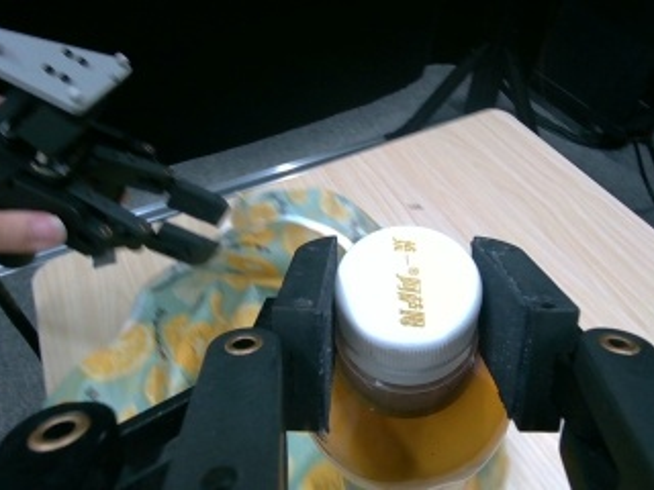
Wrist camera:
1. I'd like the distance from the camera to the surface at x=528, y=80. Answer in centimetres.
145.6
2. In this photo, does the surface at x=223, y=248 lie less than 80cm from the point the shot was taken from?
yes
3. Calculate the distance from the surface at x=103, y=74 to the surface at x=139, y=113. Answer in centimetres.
105.9
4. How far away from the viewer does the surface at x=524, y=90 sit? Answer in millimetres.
1408
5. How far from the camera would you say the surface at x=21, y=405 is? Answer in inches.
42.1
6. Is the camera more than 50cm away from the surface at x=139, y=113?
yes
